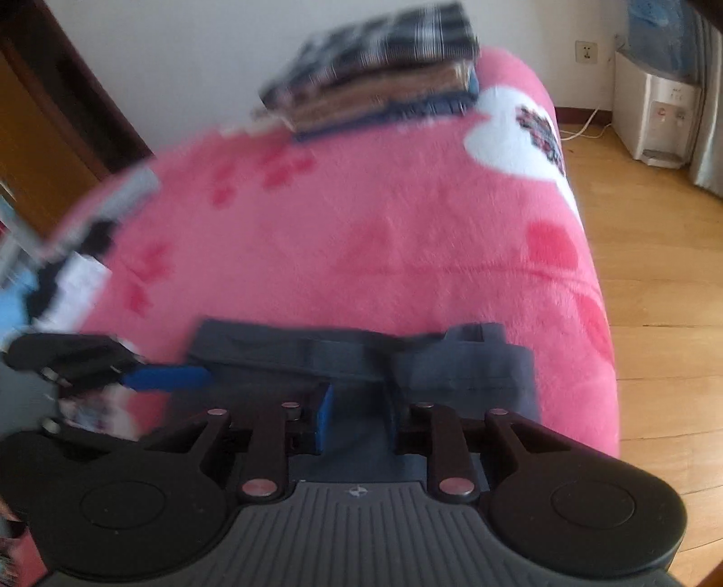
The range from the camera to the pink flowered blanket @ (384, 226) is 23.7cm.
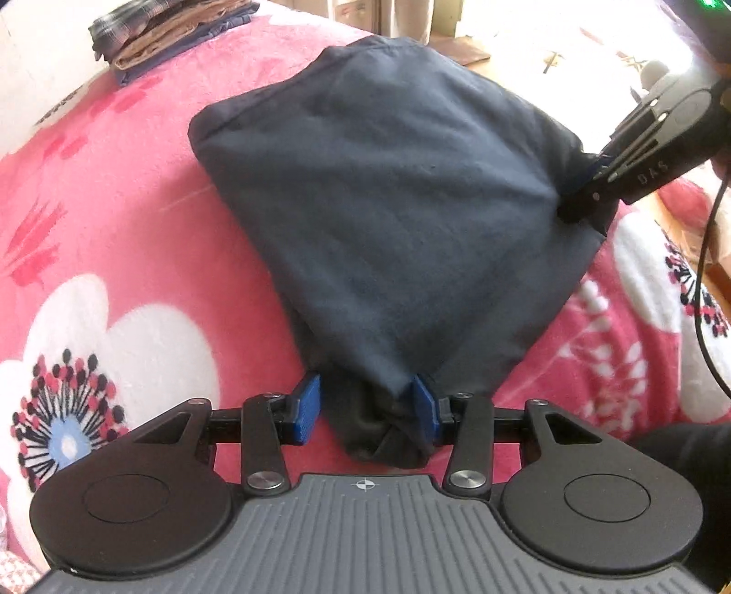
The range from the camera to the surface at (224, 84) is 26.9cm.
